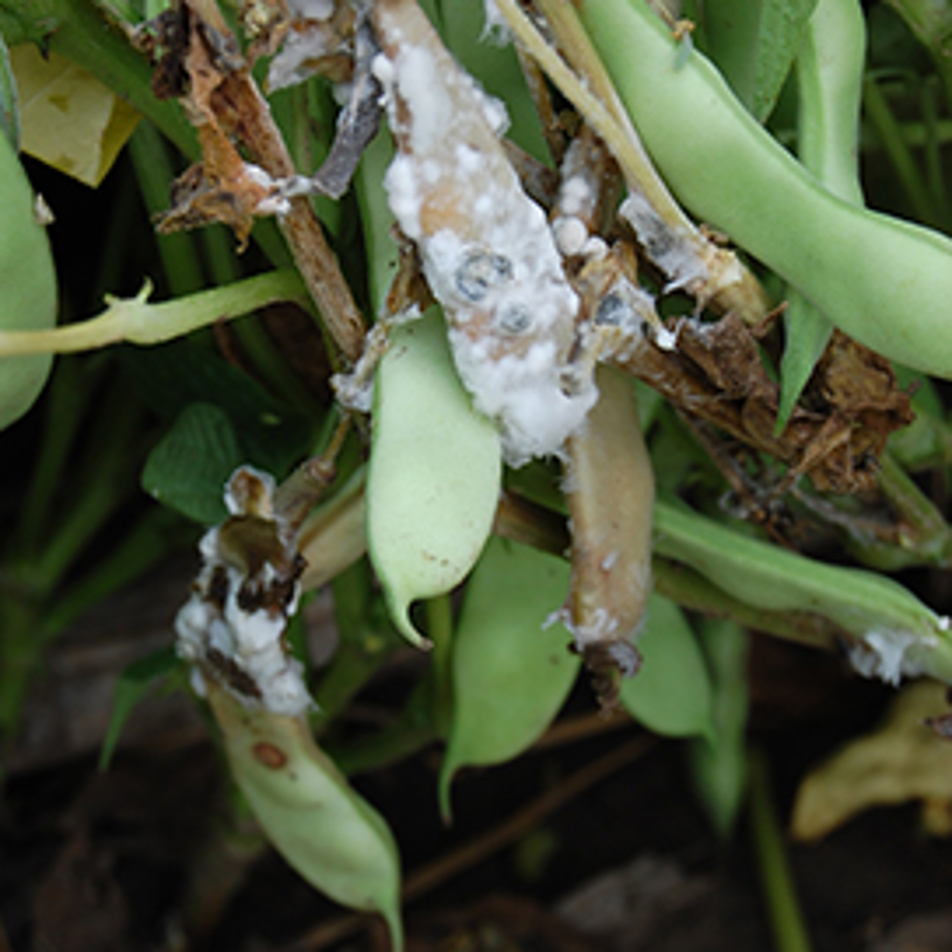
| depth reading for the shriveled pod near column 477, row 232 | 0.21 metres |
| the withered leaf near column 750, row 400 observed depth | 0.24 metres |
| est. distance the curved bean pod near column 421, row 439 to the shriveled pod near column 477, row 232 | 0.02 metres |
